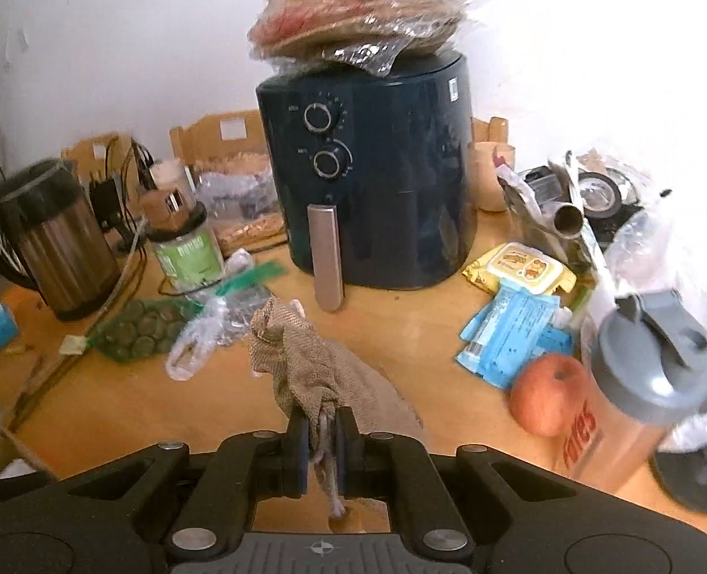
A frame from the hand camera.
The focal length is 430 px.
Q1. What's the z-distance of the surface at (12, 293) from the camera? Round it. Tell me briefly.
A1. 72 cm, roughly.

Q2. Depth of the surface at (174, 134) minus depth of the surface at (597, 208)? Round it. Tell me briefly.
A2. Looks like 51 cm.

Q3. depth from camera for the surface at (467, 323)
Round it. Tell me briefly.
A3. That's 48 cm.

